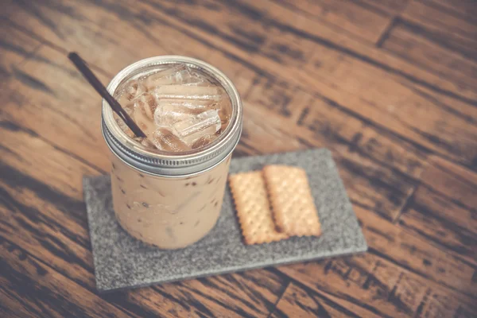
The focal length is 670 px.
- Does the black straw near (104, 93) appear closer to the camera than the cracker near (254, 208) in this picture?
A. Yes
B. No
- A
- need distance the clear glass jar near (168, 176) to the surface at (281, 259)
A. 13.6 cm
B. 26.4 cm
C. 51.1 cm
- A
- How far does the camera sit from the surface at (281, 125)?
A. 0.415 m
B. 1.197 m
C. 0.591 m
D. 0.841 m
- C
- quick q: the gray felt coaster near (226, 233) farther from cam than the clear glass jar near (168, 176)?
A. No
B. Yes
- B
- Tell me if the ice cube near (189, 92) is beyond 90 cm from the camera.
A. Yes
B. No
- B
